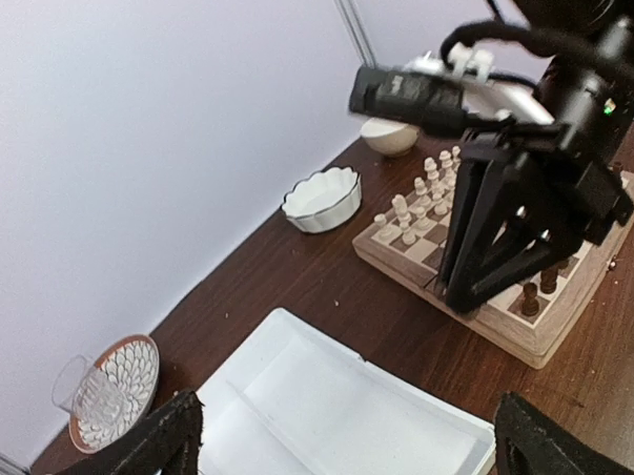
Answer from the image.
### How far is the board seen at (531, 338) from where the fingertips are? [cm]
The gap from the gripper tips to the board seen at (531, 338) is around 23.4 cm.

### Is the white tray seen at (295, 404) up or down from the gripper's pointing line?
To aim directly at the white tray seen at (295, 404), the end effector must shift, in its own frame, down.

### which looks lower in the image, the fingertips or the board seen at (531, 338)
In the image, the fingertips appear lower than the board seen at (531, 338).

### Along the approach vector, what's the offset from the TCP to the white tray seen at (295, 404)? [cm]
In the pointing direction, the distance still to close between the jaws and the white tray seen at (295, 404) is 16.5 cm.

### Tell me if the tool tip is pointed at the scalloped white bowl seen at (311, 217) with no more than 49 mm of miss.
No.

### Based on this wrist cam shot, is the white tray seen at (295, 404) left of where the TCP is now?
Yes.

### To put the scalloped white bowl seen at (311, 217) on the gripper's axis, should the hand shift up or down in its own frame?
In gripper coordinates, pointing straight at the scalloped white bowl seen at (311, 217) requires the gripper to move down.

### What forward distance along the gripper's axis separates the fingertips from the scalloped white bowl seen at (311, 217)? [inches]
Depth-wise, along the approach, the scalloped white bowl seen at (311, 217) lies in front of the fingers by 16.8 in.

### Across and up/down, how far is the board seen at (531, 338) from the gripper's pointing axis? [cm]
The in-plane displacement from the gripper axis to the board seen at (531, 338) amounts to 15.5 cm right and 10.3 cm down.

